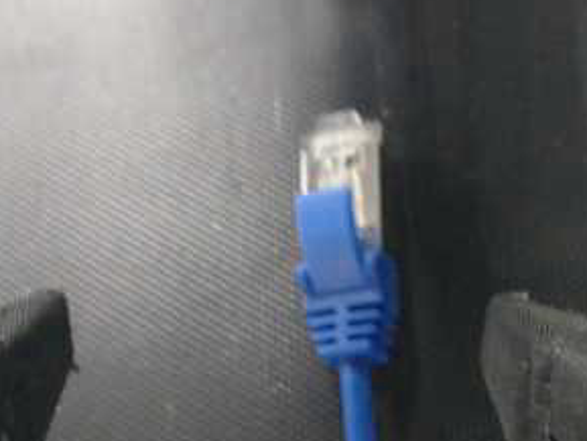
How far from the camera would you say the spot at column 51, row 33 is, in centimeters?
21.1 centimeters
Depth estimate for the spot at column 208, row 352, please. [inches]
7.5 inches
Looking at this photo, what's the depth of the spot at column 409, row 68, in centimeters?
20.1 centimeters
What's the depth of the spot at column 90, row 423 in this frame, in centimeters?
18.8 centimeters
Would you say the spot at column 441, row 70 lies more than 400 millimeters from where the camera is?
no
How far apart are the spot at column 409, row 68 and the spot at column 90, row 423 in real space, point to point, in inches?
2.8 inches
